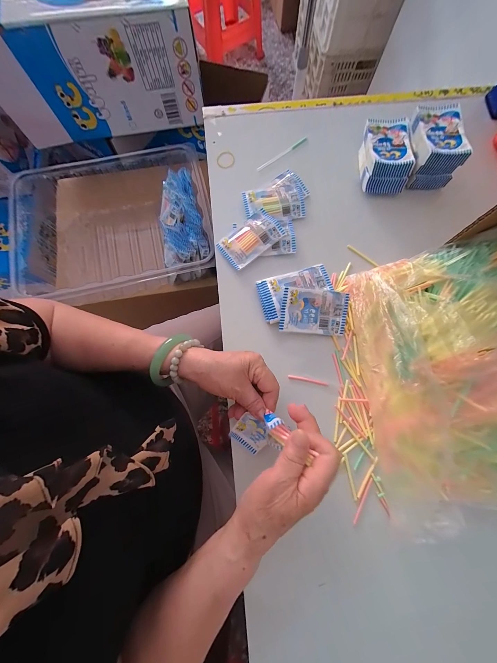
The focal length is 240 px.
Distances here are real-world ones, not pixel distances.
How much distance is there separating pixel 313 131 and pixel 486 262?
1.252 ft

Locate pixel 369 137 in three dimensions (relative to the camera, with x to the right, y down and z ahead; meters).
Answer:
(0.211, -0.337, 0.414)

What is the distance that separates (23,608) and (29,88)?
0.903 meters

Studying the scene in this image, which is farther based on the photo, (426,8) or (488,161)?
(426,8)

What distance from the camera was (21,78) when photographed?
1.732ft

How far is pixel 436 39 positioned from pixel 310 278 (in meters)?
0.972

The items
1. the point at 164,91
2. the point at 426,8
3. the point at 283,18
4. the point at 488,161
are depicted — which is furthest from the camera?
the point at 283,18

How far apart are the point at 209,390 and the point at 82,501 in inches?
5.72

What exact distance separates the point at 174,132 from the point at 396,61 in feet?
2.617

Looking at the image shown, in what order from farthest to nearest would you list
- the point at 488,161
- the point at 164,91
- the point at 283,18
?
1. the point at 283,18
2. the point at 164,91
3. the point at 488,161

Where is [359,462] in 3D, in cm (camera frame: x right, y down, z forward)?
(15.7, 18.5, 33.6)

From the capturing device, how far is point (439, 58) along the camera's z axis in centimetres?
73.9

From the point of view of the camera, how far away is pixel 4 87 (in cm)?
52.8

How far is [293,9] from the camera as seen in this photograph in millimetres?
1261

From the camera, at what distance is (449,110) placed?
0.390m

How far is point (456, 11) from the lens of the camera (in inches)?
25.53

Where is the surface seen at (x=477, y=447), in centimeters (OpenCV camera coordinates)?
(29.0, 14.7, 30.2)

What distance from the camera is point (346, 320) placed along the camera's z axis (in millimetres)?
379

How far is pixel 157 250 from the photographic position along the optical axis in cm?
71.5

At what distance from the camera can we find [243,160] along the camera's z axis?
0.450 m

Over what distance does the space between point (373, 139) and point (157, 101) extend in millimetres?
554

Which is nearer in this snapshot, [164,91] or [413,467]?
[413,467]

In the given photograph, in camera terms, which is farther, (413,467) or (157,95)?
(157,95)
